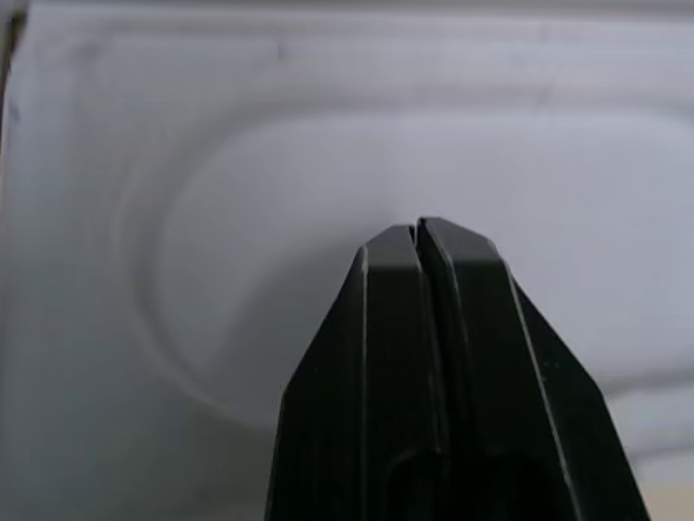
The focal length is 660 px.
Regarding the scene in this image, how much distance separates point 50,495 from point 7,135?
0.176ft

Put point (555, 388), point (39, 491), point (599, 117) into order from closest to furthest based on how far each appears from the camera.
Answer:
point (555, 388)
point (39, 491)
point (599, 117)

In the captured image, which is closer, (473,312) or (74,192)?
(473,312)

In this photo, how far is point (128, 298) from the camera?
0.099 meters

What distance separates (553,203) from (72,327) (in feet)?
0.267

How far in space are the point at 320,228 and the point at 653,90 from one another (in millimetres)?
72

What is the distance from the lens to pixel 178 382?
9.6 cm

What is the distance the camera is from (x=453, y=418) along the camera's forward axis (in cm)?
6.2

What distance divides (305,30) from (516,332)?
72 mm

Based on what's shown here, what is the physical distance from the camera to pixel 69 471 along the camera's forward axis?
0.091 meters

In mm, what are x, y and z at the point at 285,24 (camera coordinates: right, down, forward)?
(-11, -42, 115)

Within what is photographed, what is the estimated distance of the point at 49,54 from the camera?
4.20 inches

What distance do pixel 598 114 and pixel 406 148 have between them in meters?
0.040

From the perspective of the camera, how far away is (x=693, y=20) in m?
0.131

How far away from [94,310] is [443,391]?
0.057 m

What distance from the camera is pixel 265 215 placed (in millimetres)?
108

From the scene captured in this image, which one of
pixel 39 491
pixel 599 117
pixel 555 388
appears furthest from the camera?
pixel 599 117

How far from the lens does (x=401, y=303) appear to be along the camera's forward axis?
70mm

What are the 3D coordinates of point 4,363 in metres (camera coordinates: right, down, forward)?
(-0.047, 0.014, 0.093)

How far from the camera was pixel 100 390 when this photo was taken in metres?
0.094

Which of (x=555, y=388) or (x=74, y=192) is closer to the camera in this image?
(x=555, y=388)

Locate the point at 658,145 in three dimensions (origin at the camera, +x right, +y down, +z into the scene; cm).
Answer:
(6.1, -2.3, 12.5)
